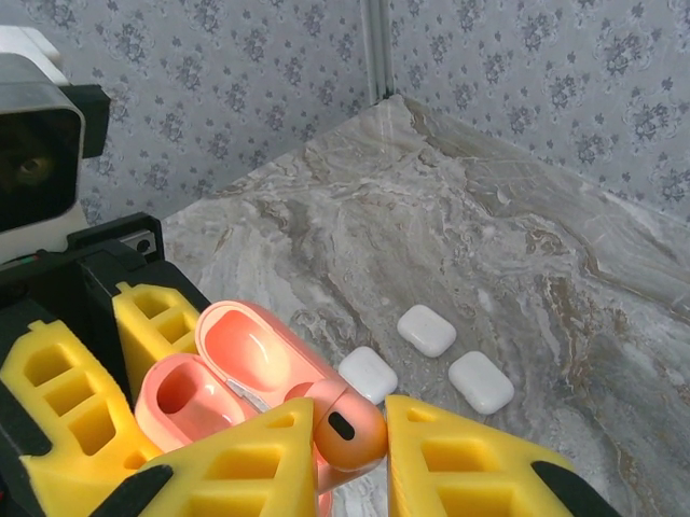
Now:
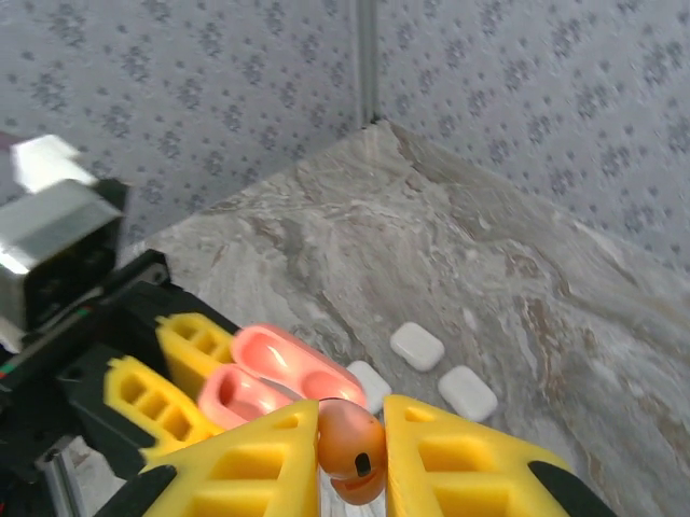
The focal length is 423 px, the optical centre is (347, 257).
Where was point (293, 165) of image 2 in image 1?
[303, 145]
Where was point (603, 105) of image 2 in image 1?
[635, 57]
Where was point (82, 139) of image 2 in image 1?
hidden
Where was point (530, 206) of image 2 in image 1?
[555, 177]
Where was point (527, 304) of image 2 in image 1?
[550, 283]
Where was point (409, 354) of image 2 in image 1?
[417, 339]
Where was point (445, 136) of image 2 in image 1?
[462, 107]
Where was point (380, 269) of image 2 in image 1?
[388, 250]
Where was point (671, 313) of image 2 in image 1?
out of view
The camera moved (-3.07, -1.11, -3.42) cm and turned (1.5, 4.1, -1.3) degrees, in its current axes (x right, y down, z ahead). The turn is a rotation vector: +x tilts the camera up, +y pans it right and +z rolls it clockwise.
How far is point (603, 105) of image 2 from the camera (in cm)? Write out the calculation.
Match in image 1: (635, 57)
Lens distortion: small
Corrected for the turn = (635, 57) rotated by (-1.5, -4.1, 1.3) degrees = (594, 85)
Disparity in y = 85 - 105 = -20 px
Pixels from centre = 85 - 257 = -172 px
Depth = (focal length * move down - pixels from centre * move ahead) / disparity = (423 * (-1.11) - (-172) * (-3.42)) / (-20) = (-469.53 - 588.24) / (-20) = -1057.77 / (-20) = 52.9 cm
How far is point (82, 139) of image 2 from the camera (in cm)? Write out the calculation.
Match in image 1: hidden, so can't triangulate
Depth ≈ 58.8 cm
